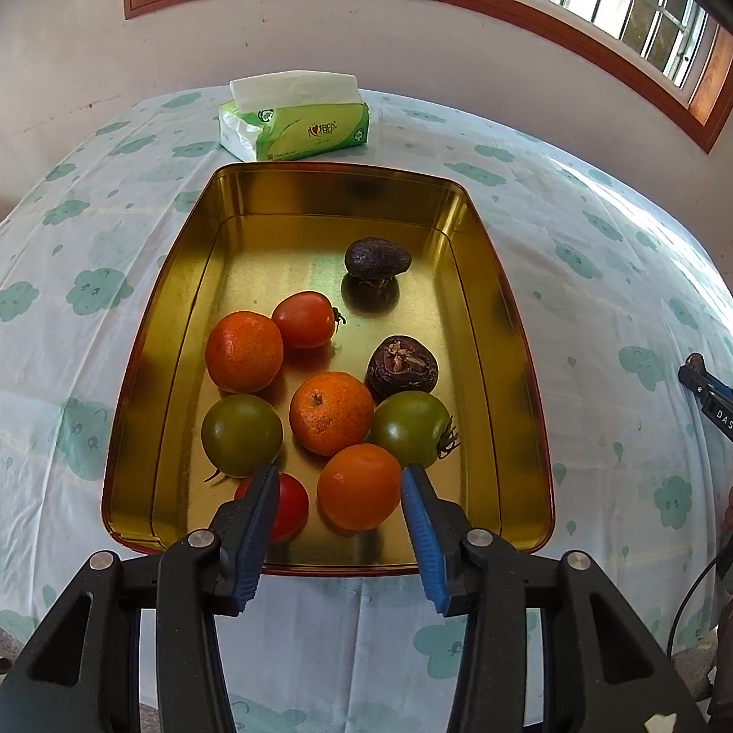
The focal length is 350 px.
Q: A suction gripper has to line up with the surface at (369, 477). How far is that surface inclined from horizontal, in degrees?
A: 13°
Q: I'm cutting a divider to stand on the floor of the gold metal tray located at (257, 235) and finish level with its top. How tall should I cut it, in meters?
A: 0.046 meters
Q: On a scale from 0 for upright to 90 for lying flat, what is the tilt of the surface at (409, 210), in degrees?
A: 1°
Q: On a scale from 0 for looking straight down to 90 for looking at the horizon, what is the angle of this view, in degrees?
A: 30°
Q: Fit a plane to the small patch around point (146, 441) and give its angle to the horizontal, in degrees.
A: 88°
